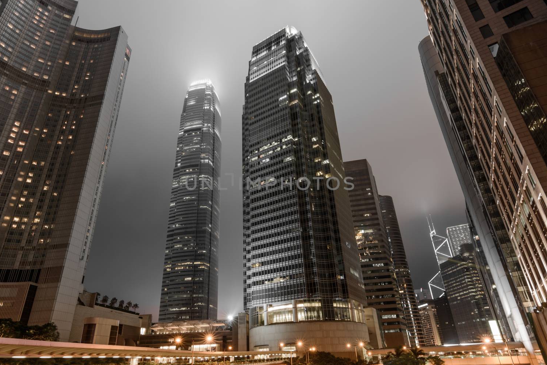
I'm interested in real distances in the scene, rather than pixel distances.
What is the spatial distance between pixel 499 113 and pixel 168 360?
73434mm

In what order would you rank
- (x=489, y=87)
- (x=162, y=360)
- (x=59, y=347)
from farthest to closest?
(x=162, y=360)
(x=489, y=87)
(x=59, y=347)

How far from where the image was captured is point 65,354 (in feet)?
122

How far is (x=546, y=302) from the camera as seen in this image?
60.5m

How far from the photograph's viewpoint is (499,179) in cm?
7039

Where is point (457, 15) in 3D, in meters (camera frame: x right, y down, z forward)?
(32.23, -29.35, 57.69)

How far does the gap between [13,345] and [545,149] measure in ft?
208

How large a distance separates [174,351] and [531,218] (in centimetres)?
6226

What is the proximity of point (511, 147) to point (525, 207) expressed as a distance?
1207cm

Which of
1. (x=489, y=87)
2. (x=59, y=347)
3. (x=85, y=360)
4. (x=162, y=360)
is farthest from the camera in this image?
(x=162, y=360)

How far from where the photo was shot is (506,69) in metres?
48.8

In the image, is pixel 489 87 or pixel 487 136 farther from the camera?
pixel 487 136

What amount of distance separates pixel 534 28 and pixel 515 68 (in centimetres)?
727

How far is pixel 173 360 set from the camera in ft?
219

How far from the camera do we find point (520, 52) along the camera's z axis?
47.3 meters

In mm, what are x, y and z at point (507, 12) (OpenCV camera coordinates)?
(37912, -27522, 53410)

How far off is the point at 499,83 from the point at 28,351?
68557 mm

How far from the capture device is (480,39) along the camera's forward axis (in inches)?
2079

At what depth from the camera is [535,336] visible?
2786 inches

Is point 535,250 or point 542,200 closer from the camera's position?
point 542,200

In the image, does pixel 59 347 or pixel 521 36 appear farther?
pixel 521 36

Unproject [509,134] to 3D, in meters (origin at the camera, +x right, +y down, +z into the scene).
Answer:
(35.94, -7.38, 50.35)

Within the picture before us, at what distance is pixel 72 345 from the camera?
1372 inches
